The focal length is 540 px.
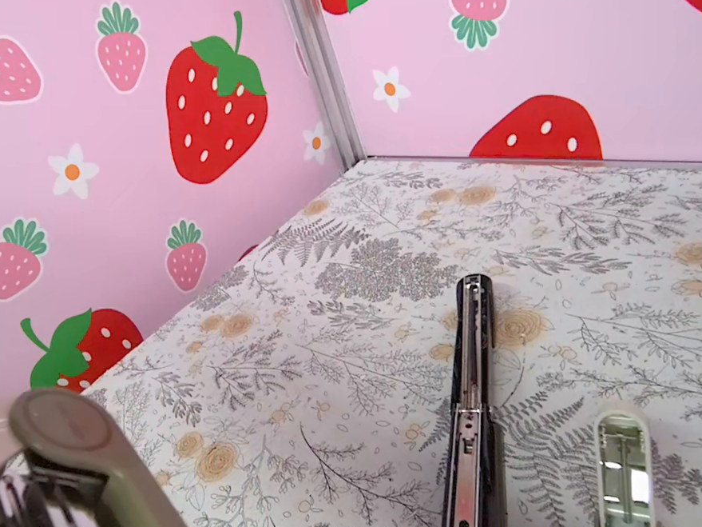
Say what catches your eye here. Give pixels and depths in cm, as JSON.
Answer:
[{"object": "stapler", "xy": [62, 425], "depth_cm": 10.5}]

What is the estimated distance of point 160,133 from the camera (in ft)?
2.231

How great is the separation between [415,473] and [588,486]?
0.098m

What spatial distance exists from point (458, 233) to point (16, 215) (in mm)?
500

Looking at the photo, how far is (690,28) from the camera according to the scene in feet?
1.884

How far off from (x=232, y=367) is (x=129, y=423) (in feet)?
0.397

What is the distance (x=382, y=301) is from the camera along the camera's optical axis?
0.566 meters

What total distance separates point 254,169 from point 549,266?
0.430 metres

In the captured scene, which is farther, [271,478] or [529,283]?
[529,283]

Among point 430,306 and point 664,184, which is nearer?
point 430,306

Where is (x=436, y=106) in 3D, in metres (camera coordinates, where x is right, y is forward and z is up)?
(0.102, 0.781, 0.196)

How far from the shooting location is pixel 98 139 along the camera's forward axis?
2.032 feet

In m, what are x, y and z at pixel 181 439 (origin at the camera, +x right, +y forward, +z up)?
(-0.159, 0.480, -0.155)

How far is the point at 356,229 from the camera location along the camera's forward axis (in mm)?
696

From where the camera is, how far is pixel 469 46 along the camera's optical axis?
2.321ft

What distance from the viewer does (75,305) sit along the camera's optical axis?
0.627 metres

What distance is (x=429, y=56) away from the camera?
74.5cm

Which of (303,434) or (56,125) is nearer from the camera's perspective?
(303,434)
